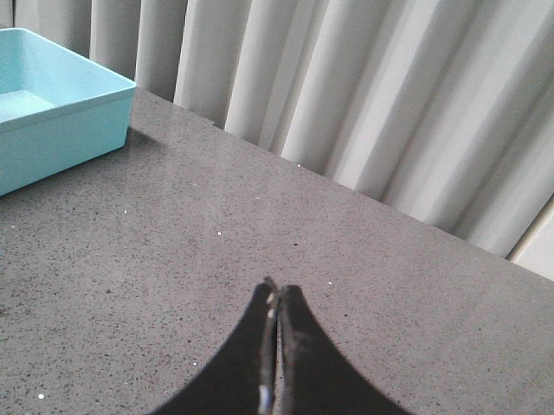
What's the camera depth reading for the surface at column 281, row 296?
Options: 0.104 m | 0.048 m
Answer: 0.104 m
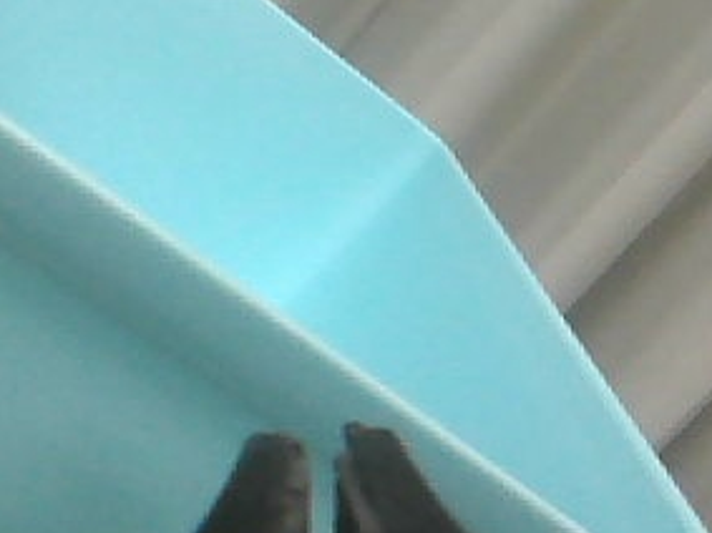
What's the camera depth reading for the surface at column 665, row 84?
Options: 5.749 m | 0.708 m | 2.860 m | 1.423 m
Answer: 0.708 m
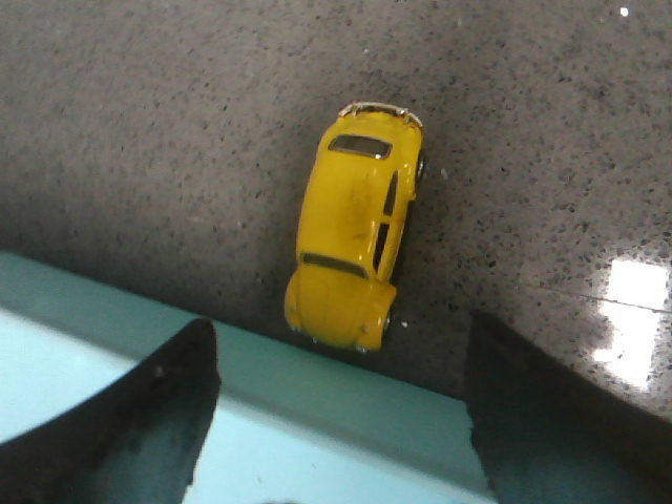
What's the camera depth reading for the surface at column 290, row 202?
Options: 0.024 m | 0.053 m | 0.253 m | 0.115 m
Answer: 0.253 m
